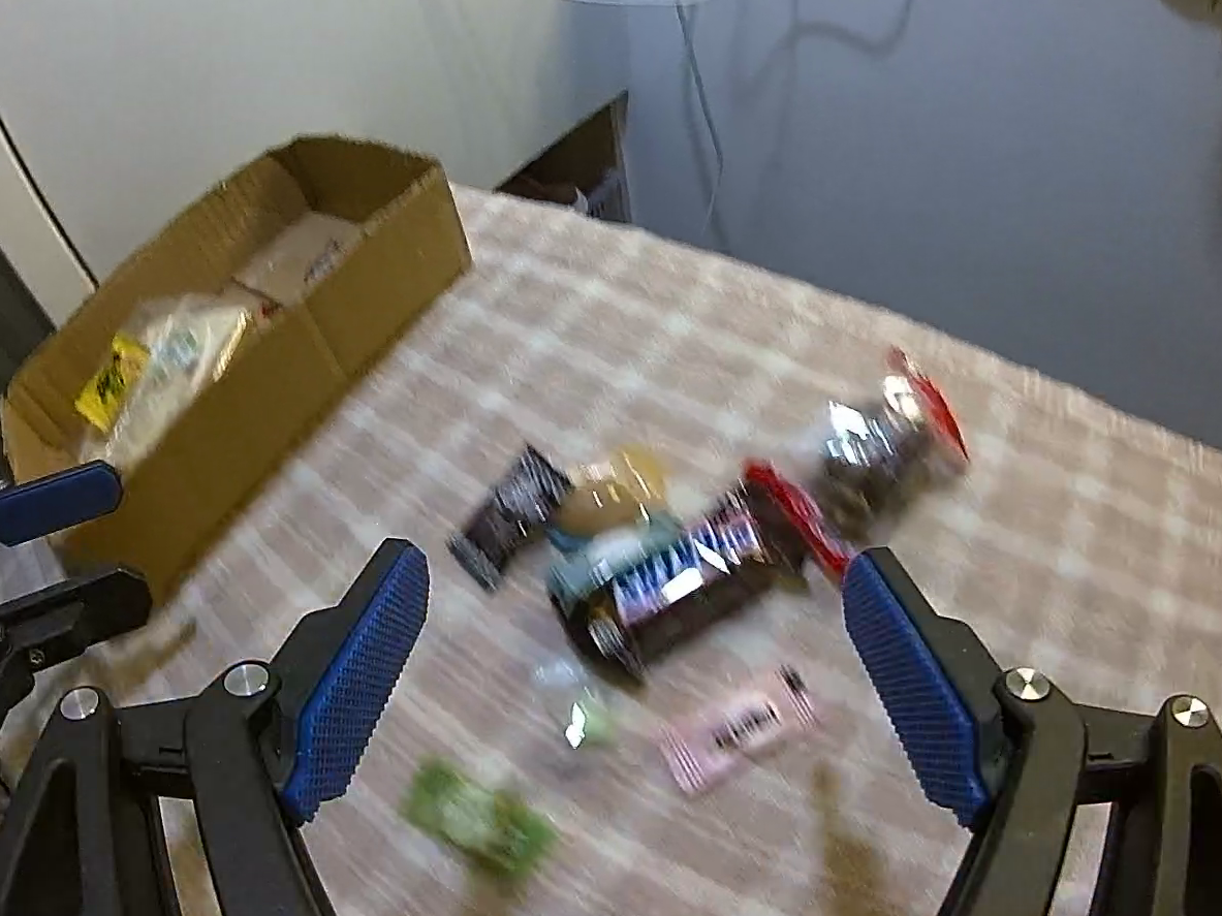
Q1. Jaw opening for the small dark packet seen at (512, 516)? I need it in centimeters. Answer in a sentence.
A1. To grasp the small dark packet seen at (512, 516), the gripper must open about 2.5 centimeters.

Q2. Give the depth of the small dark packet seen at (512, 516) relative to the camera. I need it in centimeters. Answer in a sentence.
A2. From where the picture was taken, the small dark packet seen at (512, 516) is about 22.0 centimeters away.

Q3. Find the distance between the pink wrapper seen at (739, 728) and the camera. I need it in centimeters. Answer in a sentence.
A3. The depth of the pink wrapper seen at (739, 728) is 17.4 centimeters.

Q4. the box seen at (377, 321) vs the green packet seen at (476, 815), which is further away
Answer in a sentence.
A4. Between the box seen at (377, 321) and the green packet seen at (476, 815), the more distant from the lens is the box.

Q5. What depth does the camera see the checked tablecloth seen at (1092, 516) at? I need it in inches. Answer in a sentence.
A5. The z-distance from the camera to the checked tablecloth seen at (1092, 516) is 7.9 inches.

